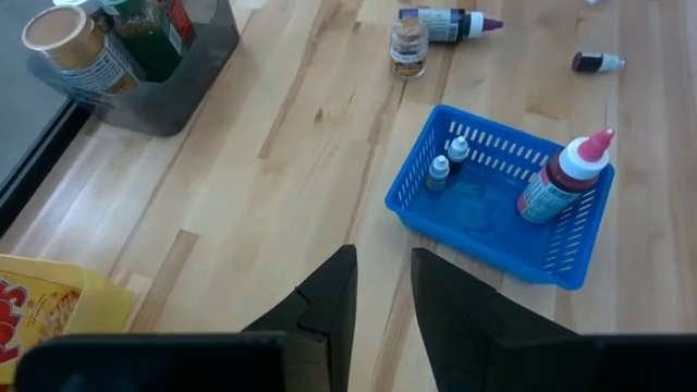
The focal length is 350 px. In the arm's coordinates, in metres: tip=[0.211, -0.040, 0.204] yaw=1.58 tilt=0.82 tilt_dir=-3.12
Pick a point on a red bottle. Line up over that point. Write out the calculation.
Red bottle: pixel (561, 179)
Where the gripper would land: (366, 336)
Offset right in the picture ~ 0.140 m
Offset up in the picture ~ 0.097 m
Picture right, in the arm's axes = (cos(yaw), sin(yaw)) = (cos(1.58), sin(1.58)) = (-0.009, 1.000)
Picture up, in the arm's axes = (-sin(yaw), cos(yaw)) = (-1.000, -0.009)
Move = offset right * picture right + offset up * picture up = 0.140 * (-0.009, 1.000) + 0.097 * (-1.000, -0.009) = (-0.098, 0.139) m
New position = tip + move = (0.211, -0.040) + (-0.098, 0.139) = (0.113, 0.099) m
Length of the move = sqrt((-0.098)**2 + 0.139**2) = 0.170 m
Lined up before moving (within 0.02 m)? 0.170 >= 0.02, so no
